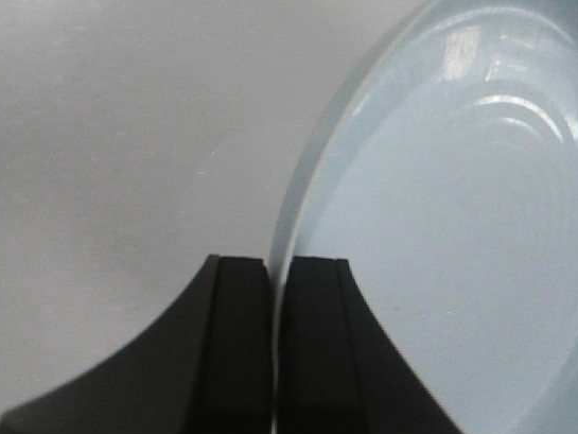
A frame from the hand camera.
Of the two, point 410,33 and point 4,184, the farther is point 4,184.
The depth of point 354,242 is 0.15m.
Measured from the camera, point 163,416 is 0.07m away.
